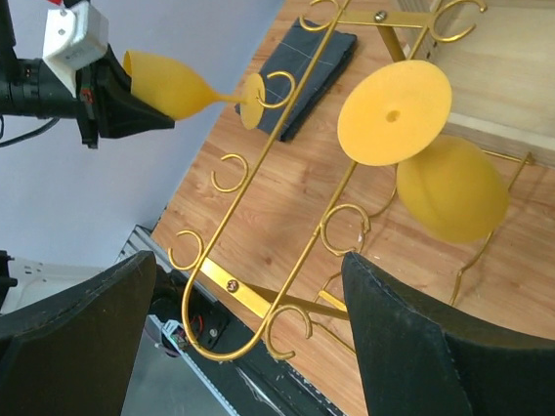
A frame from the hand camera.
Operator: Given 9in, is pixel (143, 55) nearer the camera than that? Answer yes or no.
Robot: no
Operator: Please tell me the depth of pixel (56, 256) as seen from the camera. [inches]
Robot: 32.8in
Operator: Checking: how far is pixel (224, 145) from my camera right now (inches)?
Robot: 33.9in
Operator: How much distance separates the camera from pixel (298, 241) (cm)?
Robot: 66.0cm
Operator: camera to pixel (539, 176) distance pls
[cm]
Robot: 49.0cm
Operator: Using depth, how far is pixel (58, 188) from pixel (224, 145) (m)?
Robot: 0.366m
